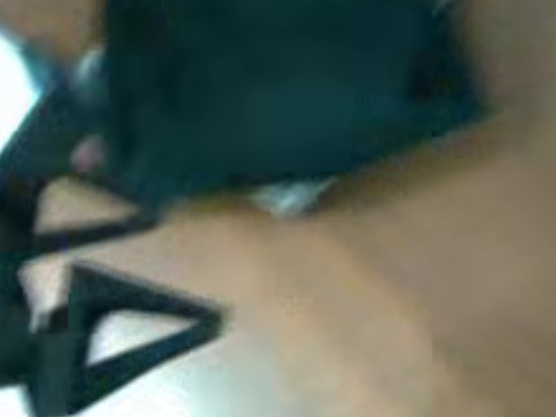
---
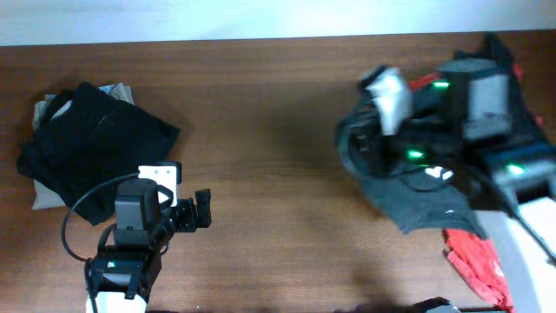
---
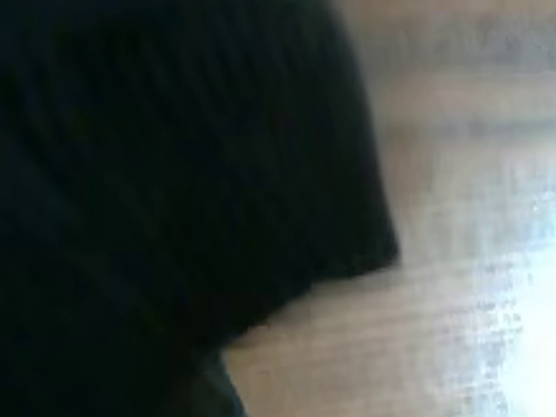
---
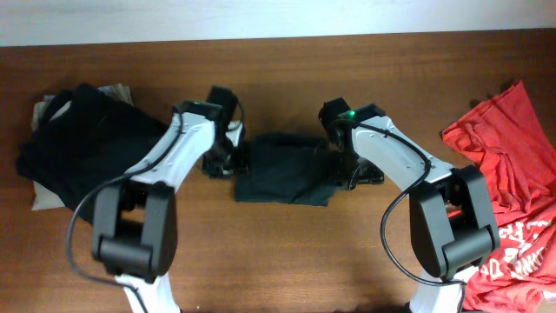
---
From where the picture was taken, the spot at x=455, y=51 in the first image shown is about 62.6 centimeters away.
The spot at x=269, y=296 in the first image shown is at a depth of 58.6 centimeters.
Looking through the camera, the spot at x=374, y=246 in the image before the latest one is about 11.8 centimeters away.
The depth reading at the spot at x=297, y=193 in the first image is 61.0 centimeters.
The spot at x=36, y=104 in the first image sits 33.3 centimeters from the camera.
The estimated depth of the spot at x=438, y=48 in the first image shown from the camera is 61.5 centimeters.
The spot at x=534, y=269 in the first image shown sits 50.9 centimeters from the camera.
